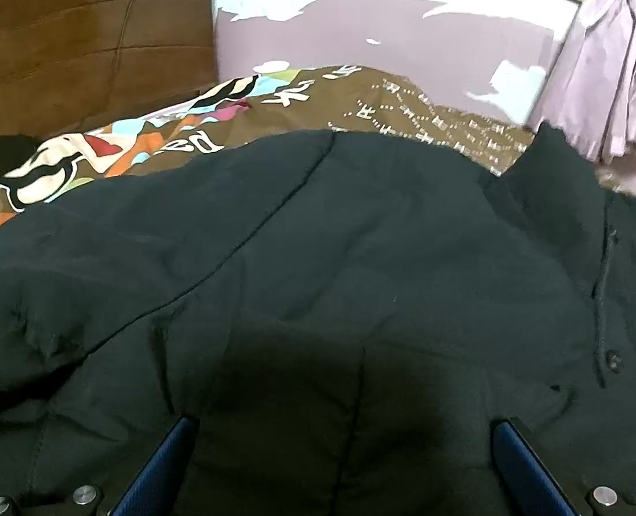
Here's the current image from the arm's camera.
Q1. Which lies at a shorter distance from the camera: the brown patterned cover at pixel (x=408, y=97) or the point at (x=487, y=291)?
A1. The point at (x=487, y=291), by the look of it.

Q2. which one closer to camera, the large black padded jacket at pixel (x=351, y=275) or the point at (x=368, y=157)?
A2. The large black padded jacket at pixel (x=351, y=275) is closer to the camera.

Q3. What's the depth to the point at (x=466, y=309)?
A3. 14.0 centimetres.

Q4. I'd like the distance from the camera to the point at (x=344, y=106).
A4. 53.7 centimetres or so.

Q5. In this picture, how far from the camera is the point at (x=574, y=233)?
A5. 18.0 centimetres or so.

